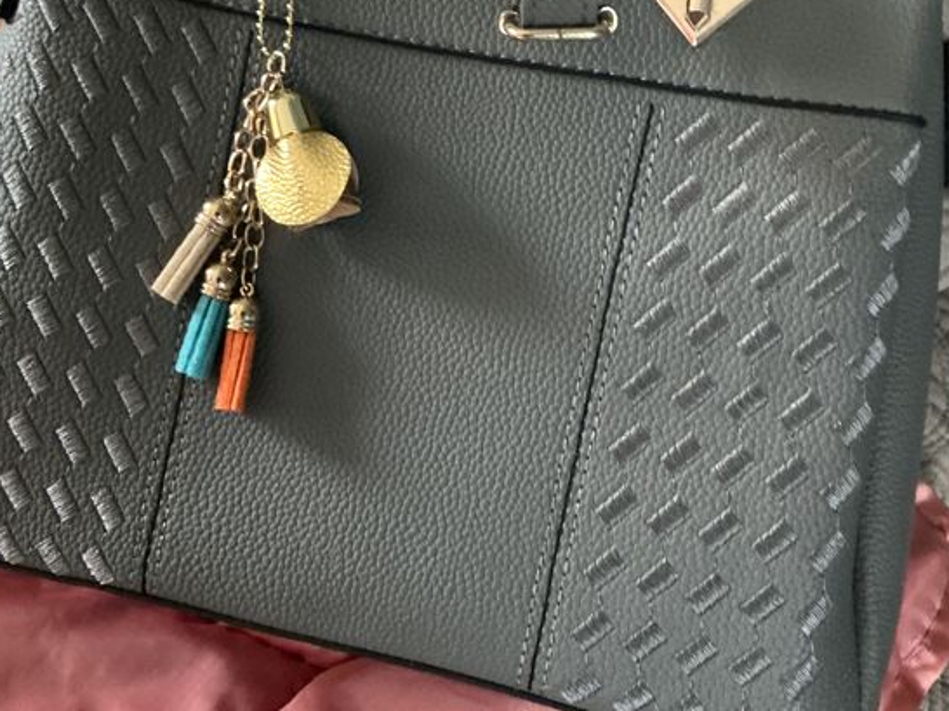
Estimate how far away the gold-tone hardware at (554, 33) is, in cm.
44.3
